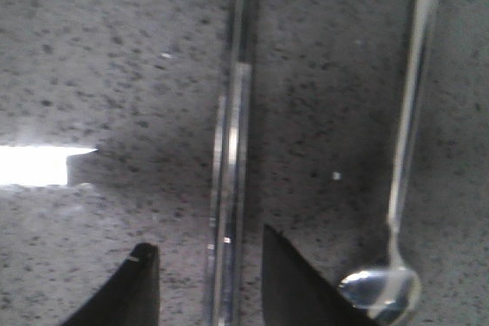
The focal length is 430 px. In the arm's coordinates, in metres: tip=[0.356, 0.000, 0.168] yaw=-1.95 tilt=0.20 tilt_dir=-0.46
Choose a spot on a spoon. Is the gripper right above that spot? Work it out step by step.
Spoon: pixel (384, 288)
Going straight down, the gripper lands at: (212, 214)
Offset right in the image ≈ 0.070 m
Offset up in the image ≈ -0.036 m
Image right, in the arm's axes = (cos(yaw), sin(yaw)) = (cos(-1.95), sin(-1.95)) = (-0.370, -0.929)
Image up, in the arm's axes = (-sin(yaw), cos(yaw)) = (0.929, -0.370)
Move = offset right × image right + offset up × image up = 0.070 × (-0.370, -0.929) + (-0.036) × (0.929, -0.370) = (-0.059, -0.052) m
New position = tip + move = (0.356, 0.000) + (-0.059, -0.052) = (0.297, -0.052) m
Distance to move = √((-0.059)² + (-0.052)²) = 0.079 m
Lined up (within 0.02 m)? 0.079 ≥ 0.02, so no
